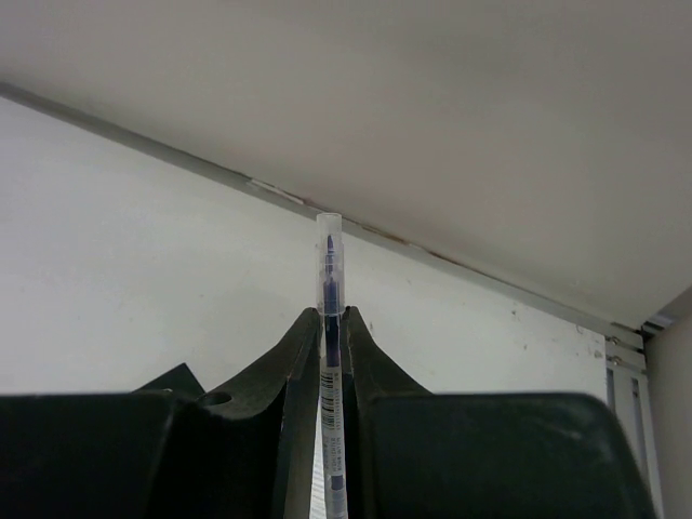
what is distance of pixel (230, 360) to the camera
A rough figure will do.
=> About 40 cm from the camera.
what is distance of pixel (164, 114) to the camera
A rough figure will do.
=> About 55 cm from the camera.
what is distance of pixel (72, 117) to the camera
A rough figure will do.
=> About 59 cm from the camera.
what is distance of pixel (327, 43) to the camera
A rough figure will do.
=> About 42 cm from the camera.
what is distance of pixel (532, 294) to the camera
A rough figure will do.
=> About 52 cm from the camera.
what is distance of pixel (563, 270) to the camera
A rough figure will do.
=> About 50 cm from the camera.
